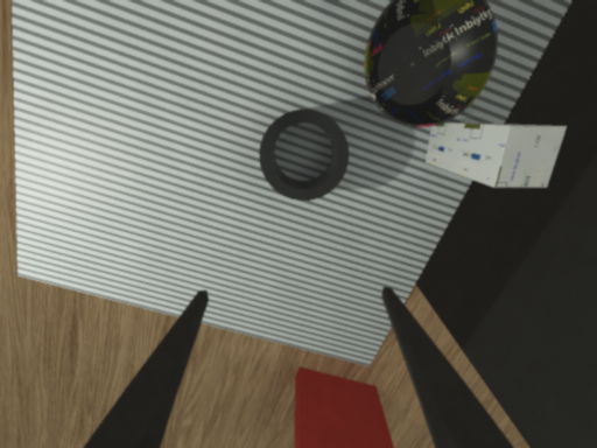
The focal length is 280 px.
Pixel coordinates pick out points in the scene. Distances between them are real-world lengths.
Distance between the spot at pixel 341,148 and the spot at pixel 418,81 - 0.127 m
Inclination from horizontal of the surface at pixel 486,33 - 79 degrees
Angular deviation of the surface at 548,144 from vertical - 90 degrees
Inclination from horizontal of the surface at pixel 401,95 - 0 degrees
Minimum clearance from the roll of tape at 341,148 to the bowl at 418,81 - 0.045 m
